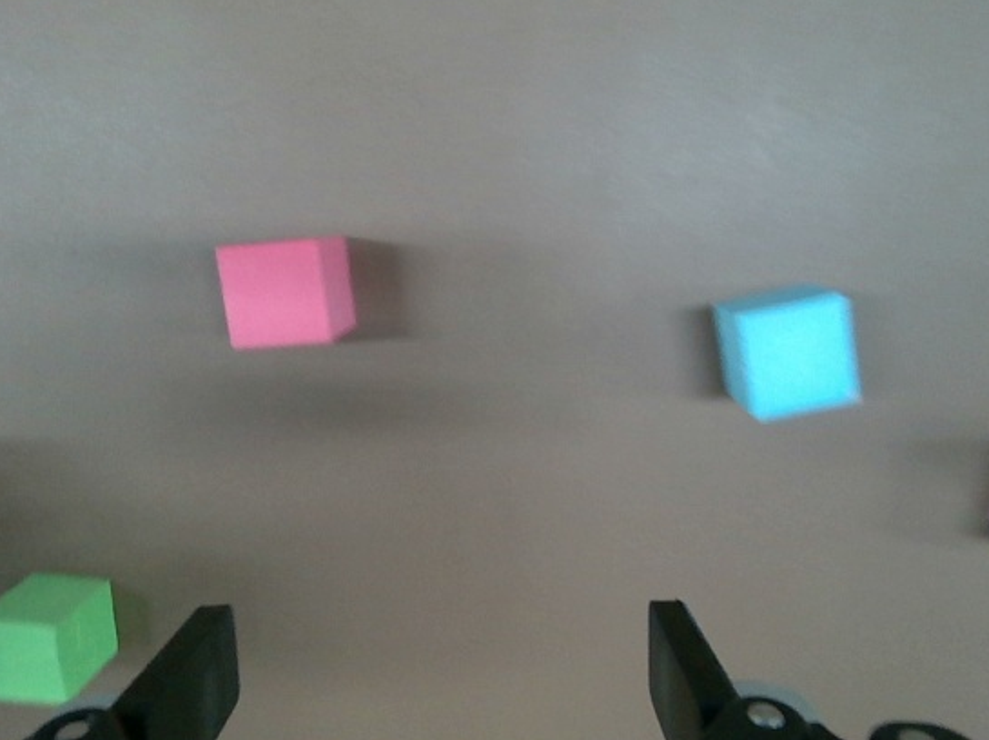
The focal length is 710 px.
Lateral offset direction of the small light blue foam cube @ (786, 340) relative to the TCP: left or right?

Right, judging by the image.

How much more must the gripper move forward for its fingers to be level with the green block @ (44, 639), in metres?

I'd say 0.28 m.

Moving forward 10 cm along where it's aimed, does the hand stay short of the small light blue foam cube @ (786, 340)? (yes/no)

Yes.

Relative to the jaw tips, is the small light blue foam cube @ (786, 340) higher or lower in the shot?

The small light blue foam cube @ (786, 340) is higher in the shot.

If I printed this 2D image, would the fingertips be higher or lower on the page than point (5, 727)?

The fingertips are higher in the 2D image.

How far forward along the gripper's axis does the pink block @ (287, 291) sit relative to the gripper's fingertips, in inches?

9 in or so.

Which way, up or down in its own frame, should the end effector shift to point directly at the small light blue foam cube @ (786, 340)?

For pointing at the small light blue foam cube @ (786, 340), the required vertical shift in the gripper frame is up.

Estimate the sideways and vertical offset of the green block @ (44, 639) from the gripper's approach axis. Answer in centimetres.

Aligning the claw with the green block @ (44, 639) in the end effector's frame takes 28 cm left and 16 cm down.

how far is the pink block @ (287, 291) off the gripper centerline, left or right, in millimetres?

Looks like 101 mm left.

